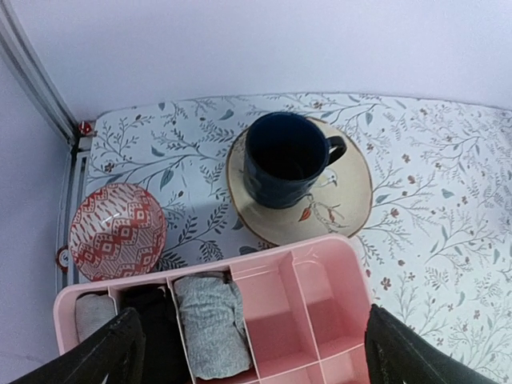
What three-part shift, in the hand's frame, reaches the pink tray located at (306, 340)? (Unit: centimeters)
5.5 right, 16.5 down, 9.7 forward
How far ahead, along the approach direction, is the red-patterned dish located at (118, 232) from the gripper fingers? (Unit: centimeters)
19.0
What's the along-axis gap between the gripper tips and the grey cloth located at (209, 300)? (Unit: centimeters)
9.7
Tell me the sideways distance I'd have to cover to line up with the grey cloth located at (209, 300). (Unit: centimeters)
4.0 left
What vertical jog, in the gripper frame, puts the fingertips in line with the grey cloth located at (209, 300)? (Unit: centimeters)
9.8 down
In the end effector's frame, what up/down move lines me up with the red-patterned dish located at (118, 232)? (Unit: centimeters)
9.4 down
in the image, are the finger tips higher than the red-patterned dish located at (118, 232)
no
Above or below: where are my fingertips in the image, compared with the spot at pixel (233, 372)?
above
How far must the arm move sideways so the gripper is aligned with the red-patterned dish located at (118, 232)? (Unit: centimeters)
16.9 left
